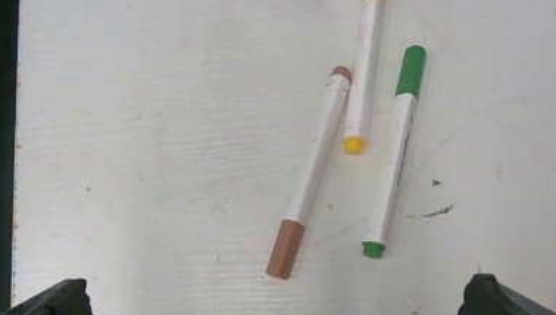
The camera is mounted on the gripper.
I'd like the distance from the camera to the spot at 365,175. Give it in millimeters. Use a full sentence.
The camera is separated from the spot at 365,175 by 353 mm.
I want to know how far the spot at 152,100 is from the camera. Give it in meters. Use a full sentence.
Seen from the camera, the spot at 152,100 lies at a depth of 0.365 m.
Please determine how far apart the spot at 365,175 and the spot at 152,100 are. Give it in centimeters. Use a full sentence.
The segment joining the spot at 365,175 and the spot at 152,100 has a length of 12.7 cm.
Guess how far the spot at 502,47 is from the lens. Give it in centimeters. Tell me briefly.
The spot at 502,47 sits 37.7 cm from the camera.
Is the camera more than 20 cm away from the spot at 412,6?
yep
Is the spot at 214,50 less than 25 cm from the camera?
nope
